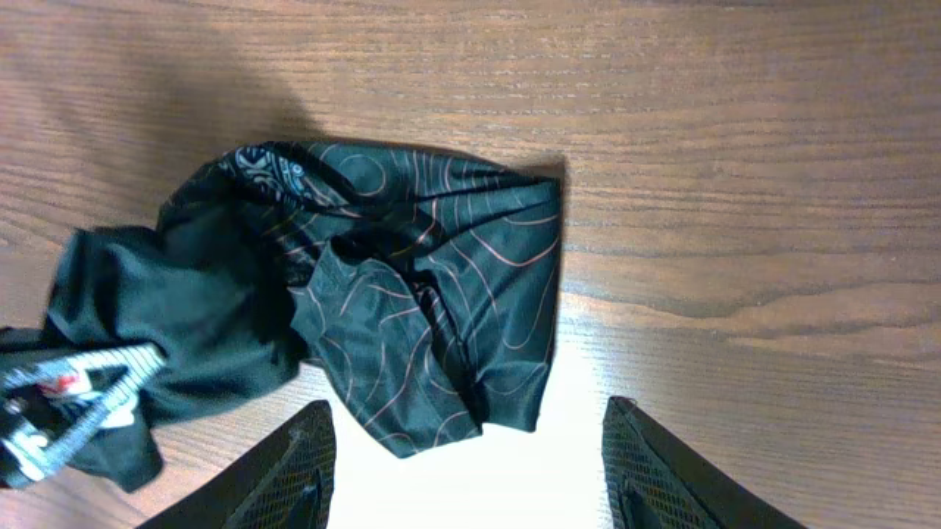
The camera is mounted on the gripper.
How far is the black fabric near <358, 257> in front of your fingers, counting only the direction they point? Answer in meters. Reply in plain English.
0.217 metres ahead.
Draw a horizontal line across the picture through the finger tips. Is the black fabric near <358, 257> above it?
Yes.
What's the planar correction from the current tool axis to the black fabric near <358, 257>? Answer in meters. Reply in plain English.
Move 0.073 metres to the left and 0.058 metres down.
